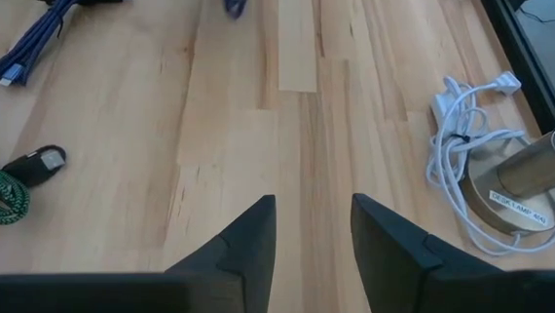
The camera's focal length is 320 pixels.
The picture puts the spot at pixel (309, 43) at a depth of fifteen inches.
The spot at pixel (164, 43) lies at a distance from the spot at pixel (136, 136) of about five inches.
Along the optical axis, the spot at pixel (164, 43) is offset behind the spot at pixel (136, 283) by twelve inches.
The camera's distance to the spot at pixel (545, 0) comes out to seventy-seven inches.
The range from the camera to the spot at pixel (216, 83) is thirteen inches.
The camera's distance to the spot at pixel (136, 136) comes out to twelve inches.
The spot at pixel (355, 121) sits thirteen inches from the camera.
